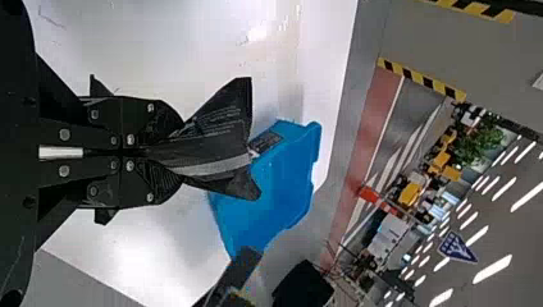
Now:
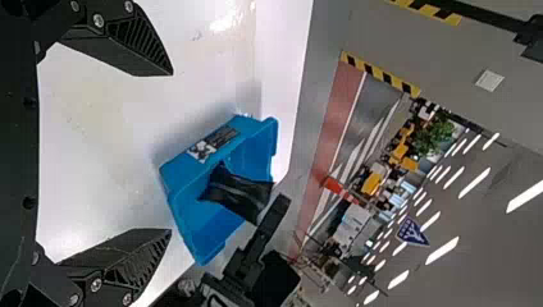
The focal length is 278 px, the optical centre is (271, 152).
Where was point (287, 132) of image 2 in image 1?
[327, 138]
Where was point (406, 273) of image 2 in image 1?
[450, 291]
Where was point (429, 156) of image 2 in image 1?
[474, 165]
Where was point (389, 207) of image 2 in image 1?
[430, 219]
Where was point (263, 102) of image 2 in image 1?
[305, 107]
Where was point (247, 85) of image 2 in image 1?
[290, 89]
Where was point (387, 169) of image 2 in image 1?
[426, 178]
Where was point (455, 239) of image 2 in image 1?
[507, 258]
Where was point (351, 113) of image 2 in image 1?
[387, 120]
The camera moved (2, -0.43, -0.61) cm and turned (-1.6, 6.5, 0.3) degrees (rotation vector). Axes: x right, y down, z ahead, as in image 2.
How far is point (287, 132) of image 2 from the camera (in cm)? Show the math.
Same point in image 1: (327, 138)
Lens distortion: small
With the camera's turn undone = (327, 138) rotated by (1.6, -6.5, -0.3) degrees = (295, 130)
Shift in x = 295 - 287 = 8 px, too small to triangulate
Estimated depth ≈ 75.1 cm
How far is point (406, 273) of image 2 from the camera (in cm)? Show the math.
Same point in image 1: (450, 291)
Lens distortion: small
With the camera's turn undone = (450, 291) rotated by (1.6, -6.5, -0.3) degrees = (407, 272)
Shift in x = 407 - 406 = 1 px, too small to triangulate
Estimated depth ≈ 554.6 cm
